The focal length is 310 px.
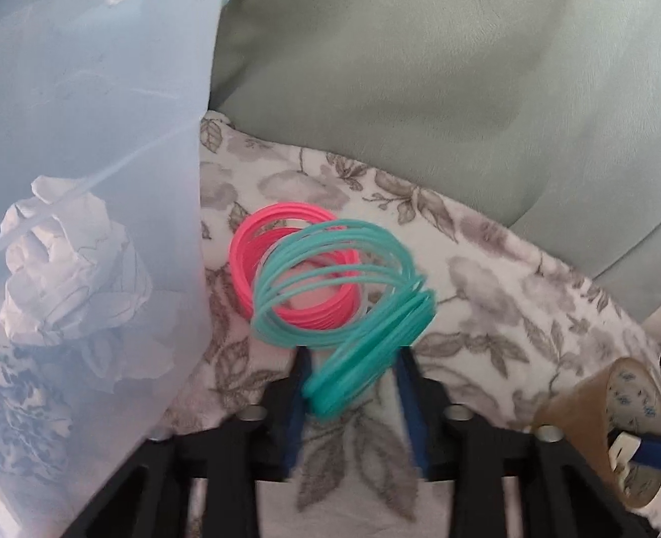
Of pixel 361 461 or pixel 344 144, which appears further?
pixel 344 144

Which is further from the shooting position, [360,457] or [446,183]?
[446,183]

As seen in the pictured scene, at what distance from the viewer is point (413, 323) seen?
114mm

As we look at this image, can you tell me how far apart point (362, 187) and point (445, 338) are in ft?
0.471

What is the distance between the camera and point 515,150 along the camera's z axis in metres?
0.194

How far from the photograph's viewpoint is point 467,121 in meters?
0.195

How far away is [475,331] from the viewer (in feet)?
0.558

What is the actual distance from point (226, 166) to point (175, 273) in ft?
0.595

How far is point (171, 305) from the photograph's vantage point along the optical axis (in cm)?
8.9

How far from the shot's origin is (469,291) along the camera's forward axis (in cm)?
19.2

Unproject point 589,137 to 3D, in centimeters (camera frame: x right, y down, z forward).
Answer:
(17.9, -9.5, 14.4)

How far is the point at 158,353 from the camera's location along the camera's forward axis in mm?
93

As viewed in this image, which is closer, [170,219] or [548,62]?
[170,219]

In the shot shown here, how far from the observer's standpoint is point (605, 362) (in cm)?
17.0

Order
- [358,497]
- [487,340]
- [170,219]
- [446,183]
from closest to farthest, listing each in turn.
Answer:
[170,219] < [358,497] < [487,340] < [446,183]

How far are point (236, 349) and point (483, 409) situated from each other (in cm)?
12.9

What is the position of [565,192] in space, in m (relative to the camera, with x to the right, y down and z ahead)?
(0.175, -0.060, 0.177)

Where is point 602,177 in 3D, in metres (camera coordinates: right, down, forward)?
(0.195, -0.069, 0.150)

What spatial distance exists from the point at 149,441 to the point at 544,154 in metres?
0.278

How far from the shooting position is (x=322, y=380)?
9.4cm

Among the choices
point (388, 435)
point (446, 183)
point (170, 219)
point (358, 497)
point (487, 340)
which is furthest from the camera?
point (446, 183)

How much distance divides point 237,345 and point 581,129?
0.853 feet
